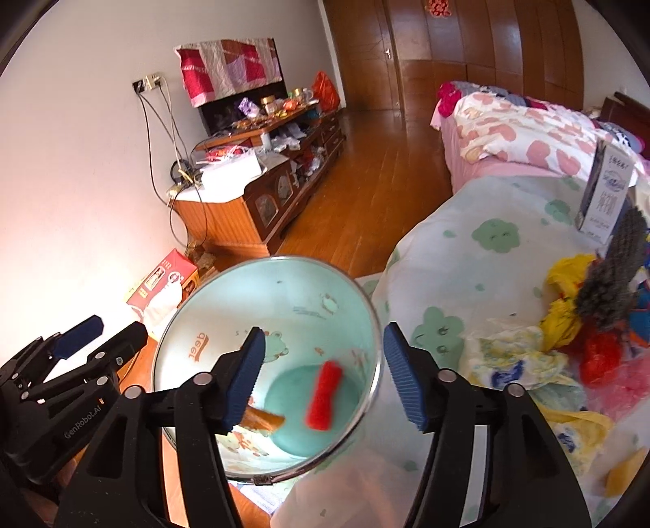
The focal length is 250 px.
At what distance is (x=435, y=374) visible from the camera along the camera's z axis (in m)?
0.075

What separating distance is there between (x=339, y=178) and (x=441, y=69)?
7.309 ft

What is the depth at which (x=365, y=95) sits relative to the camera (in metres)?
3.093

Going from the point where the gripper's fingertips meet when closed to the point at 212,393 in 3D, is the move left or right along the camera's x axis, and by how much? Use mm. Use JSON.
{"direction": "left", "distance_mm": 37}

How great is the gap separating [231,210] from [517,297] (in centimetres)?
105.2

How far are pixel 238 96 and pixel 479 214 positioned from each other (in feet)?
4.852

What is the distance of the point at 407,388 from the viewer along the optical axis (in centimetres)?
7.9

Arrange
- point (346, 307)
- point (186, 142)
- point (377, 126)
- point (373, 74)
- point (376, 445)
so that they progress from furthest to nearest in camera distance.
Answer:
point (373, 74), point (377, 126), point (186, 142), point (346, 307), point (376, 445)

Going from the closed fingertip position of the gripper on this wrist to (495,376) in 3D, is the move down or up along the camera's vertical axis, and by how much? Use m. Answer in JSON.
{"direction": "down", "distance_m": 0.024}

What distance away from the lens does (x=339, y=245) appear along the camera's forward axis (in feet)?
3.877

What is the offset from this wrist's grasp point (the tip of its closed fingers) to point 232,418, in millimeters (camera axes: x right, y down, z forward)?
(-29, 11, -65)

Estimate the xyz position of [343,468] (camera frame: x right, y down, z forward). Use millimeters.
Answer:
(13, 125, 118)

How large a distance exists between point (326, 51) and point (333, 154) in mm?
2294

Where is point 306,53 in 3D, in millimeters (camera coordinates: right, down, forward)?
(-179, -2498, 2150)

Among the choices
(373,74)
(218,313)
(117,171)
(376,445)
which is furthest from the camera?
(373,74)

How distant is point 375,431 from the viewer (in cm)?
12.6

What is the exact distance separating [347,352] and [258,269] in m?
0.157

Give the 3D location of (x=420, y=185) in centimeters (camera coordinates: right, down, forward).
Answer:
(63.1, -51.5, 145.8)

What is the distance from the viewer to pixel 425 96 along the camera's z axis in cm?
243.9

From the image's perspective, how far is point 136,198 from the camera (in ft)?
2.940

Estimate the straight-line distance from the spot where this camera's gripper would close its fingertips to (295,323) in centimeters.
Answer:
21.2

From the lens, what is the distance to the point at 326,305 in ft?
0.934

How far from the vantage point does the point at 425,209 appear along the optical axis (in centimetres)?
127.4

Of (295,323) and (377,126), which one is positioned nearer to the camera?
(295,323)

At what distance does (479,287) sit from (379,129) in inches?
109.63

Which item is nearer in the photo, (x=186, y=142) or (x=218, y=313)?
(x=218, y=313)

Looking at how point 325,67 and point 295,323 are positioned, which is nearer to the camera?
point 295,323
